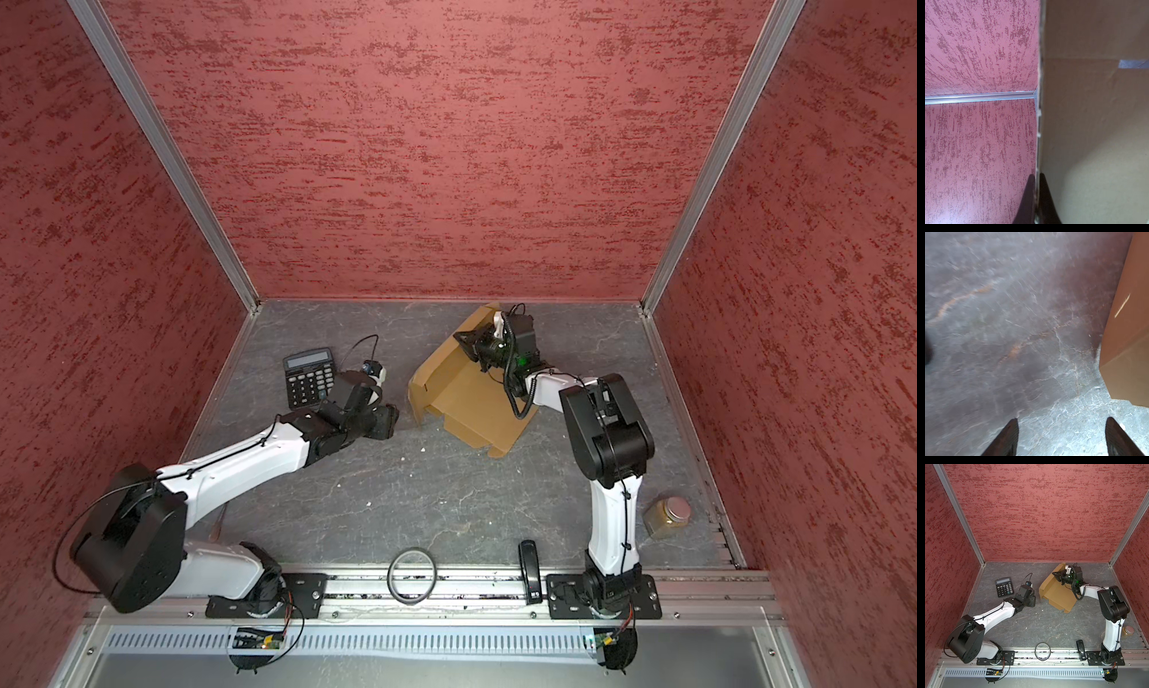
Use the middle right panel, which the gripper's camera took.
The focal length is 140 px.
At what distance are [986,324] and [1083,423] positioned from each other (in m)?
0.18

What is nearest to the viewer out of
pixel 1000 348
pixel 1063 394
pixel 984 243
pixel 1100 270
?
pixel 1063 394

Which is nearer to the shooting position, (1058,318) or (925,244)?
(1058,318)

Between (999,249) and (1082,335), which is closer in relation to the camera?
(1082,335)

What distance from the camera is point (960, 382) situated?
19.6 cm

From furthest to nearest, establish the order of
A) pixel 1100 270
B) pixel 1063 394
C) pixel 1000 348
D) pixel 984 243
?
pixel 984 243 > pixel 1100 270 > pixel 1000 348 > pixel 1063 394

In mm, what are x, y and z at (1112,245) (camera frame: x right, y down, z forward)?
(136, -167, 237)

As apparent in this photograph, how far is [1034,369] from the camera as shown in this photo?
0.634ft

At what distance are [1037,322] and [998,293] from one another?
0.07 metres

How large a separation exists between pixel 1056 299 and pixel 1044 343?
0.222 feet

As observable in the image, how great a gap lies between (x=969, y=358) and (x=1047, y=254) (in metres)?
0.19

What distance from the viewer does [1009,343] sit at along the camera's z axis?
0.671ft

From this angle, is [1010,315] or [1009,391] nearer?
[1009,391]

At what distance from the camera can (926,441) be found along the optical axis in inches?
7.19

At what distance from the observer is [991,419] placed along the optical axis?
0.18m

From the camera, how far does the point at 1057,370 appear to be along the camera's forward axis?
0.625ft

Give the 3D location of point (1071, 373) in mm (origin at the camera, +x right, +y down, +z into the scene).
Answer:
(47, 38, 188)

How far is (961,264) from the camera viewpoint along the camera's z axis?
0.24 metres

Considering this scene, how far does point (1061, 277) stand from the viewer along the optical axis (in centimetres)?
22.6

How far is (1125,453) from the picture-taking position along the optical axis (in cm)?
5.9

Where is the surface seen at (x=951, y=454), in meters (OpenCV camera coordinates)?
(-0.092, 0.115, 0.177)

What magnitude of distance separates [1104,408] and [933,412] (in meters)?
0.21

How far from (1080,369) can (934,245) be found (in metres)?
0.28
